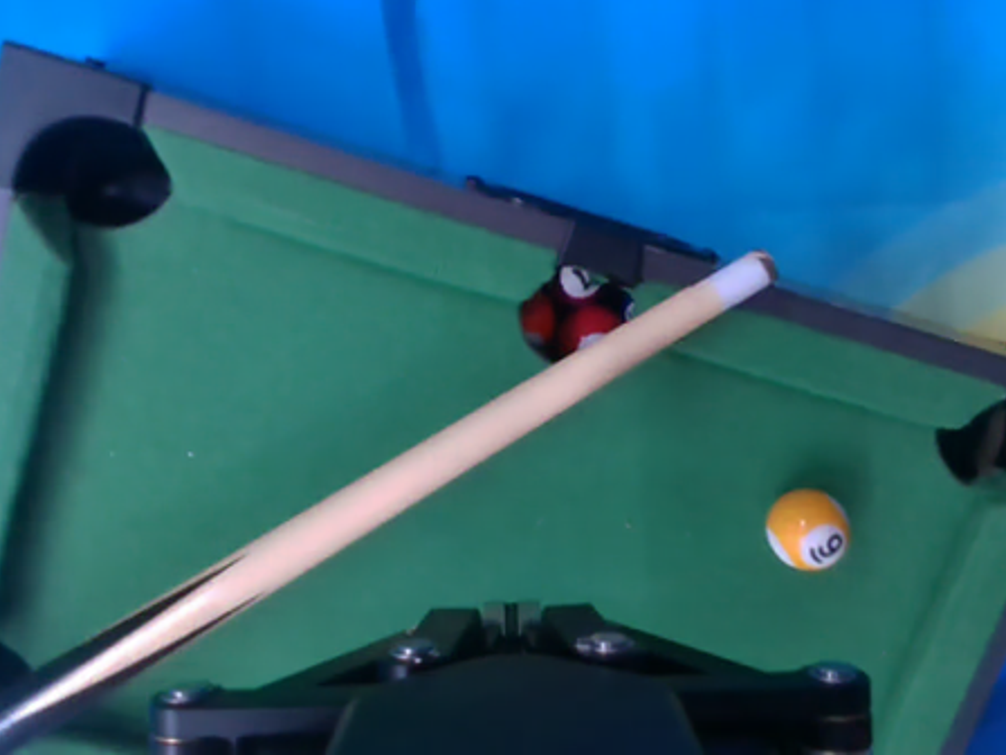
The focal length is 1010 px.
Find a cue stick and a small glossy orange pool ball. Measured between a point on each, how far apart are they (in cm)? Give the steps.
Cue stick: pixel (41, 702), depth ≈ 30.4 cm
Small glossy orange pool ball: pixel (809, 531), depth ≈ 31.7 cm
Offset in the image plane ≈ 23.8 cm
Depth offset = 31.7 - 30.4 = 1.3 cm
Straight-line distance = √(offset in the image plane² + depth offset²) = √(23.8² + 1.3²) = 23.8 cm
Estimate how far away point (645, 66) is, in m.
0.358
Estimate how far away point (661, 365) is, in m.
0.324
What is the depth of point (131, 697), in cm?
32.9
